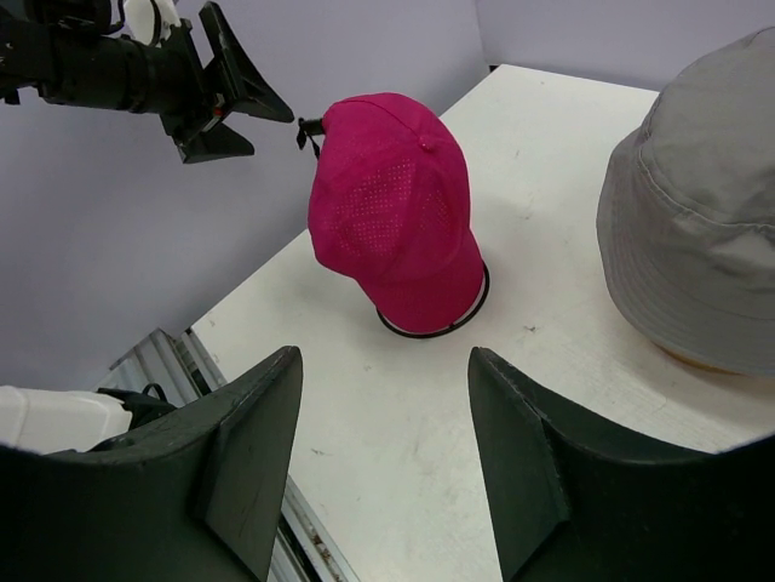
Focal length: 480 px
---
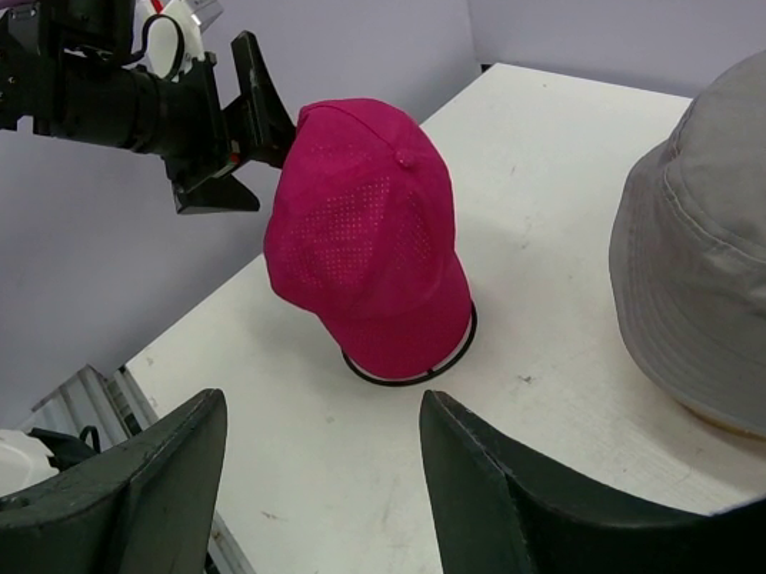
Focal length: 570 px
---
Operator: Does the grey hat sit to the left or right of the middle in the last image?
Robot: right
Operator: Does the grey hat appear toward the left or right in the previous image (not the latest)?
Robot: right
